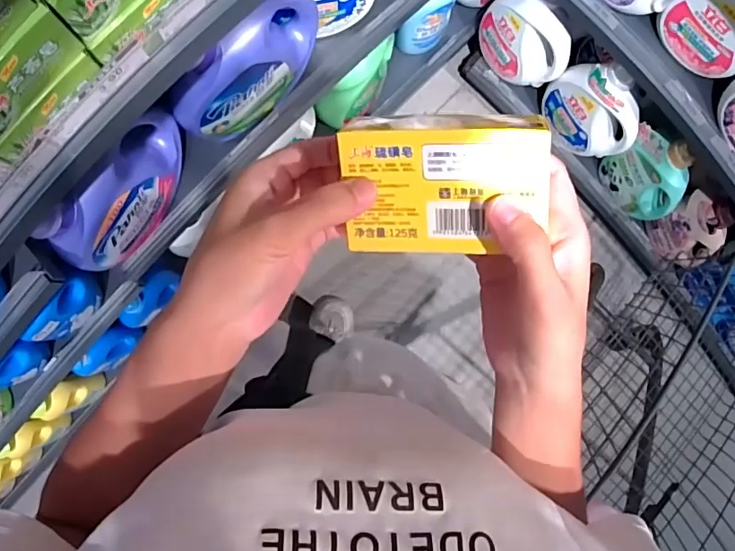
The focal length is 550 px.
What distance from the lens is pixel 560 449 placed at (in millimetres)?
316

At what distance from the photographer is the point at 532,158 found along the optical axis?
0.795 ft

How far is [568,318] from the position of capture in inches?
10.23

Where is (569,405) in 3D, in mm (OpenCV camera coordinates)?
(117, 74, 294)

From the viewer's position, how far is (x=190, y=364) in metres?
0.270

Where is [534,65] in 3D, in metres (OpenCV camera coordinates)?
(0.384, -0.463, 1.130)

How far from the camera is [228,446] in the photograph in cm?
23.9

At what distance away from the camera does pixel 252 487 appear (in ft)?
0.712

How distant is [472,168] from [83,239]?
1.630ft

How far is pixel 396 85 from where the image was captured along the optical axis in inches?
48.57

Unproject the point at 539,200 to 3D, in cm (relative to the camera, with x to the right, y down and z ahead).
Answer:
(8.2, -3.5, 25.0)

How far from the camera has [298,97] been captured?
804 mm

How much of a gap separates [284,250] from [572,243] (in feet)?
0.478

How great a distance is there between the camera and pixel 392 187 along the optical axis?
0.868 ft

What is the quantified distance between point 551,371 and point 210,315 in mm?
177
